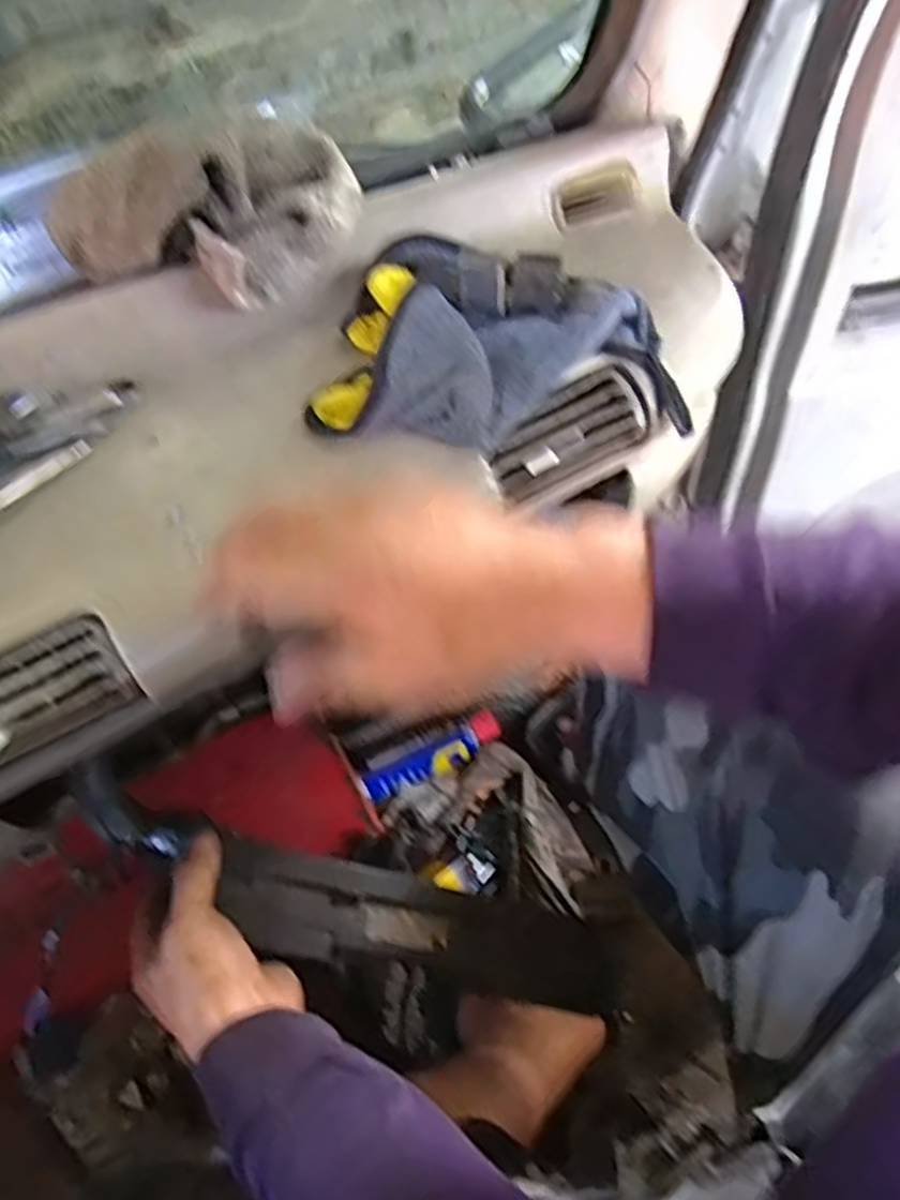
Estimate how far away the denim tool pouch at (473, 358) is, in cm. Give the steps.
Edge pixels: (311, 397), (689, 434)
Physical span: about 22.2 cm
Apparent span = sqrt((689 - 311)^2 + (434 - 397)^2) = 380 px
Focal length: about 820 px
Depth = focal length * physical span / apparent span = 820 * 22.2 / 380 = 47.9 cm
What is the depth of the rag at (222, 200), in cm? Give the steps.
Edge pixels: (64, 182), (354, 228)
Physical span: about 17.0 cm
Apparent span = sqrt((354 - 64)^2 + (228 - 182)^2) = 294 px
Depth = focal length * physical span / apparent span = 820 * 17.0 / 294 = 47.4 cm
